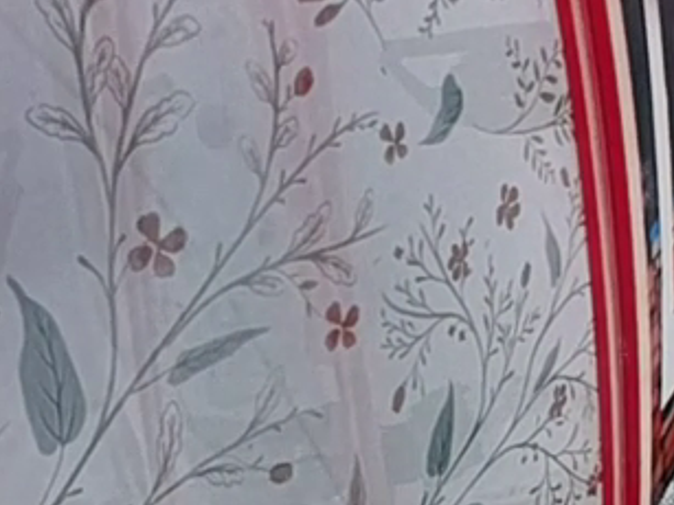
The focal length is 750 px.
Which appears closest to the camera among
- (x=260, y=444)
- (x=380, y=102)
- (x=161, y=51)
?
(x=161, y=51)

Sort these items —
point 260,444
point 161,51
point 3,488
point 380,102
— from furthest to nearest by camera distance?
point 380,102, point 260,444, point 161,51, point 3,488

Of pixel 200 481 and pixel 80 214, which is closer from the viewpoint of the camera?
pixel 80 214

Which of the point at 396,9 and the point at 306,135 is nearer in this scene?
the point at 306,135

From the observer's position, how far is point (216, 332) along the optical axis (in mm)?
168

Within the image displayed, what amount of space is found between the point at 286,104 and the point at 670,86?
284mm

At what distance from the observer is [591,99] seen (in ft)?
0.959

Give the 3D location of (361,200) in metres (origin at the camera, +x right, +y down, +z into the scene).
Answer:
(0.006, -0.014, 0.202)

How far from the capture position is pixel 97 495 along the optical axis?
5.71 inches

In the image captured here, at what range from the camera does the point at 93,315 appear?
0.144 metres

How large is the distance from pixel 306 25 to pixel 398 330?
91mm

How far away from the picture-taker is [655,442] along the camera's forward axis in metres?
0.396

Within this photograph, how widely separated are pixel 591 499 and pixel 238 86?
0.283 meters

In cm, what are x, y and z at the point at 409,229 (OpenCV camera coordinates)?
(2.1, -0.7, 21.9)

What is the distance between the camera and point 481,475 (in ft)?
0.851

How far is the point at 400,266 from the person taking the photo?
216 millimetres

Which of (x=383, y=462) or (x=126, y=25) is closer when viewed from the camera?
(x=126, y=25)

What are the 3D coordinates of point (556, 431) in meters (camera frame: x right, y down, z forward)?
(0.095, 0.076, 0.305)

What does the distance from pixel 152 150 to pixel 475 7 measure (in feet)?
0.440

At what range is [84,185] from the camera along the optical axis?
14.2cm

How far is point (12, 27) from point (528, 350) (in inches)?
8.56

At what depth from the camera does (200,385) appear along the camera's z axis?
165 millimetres
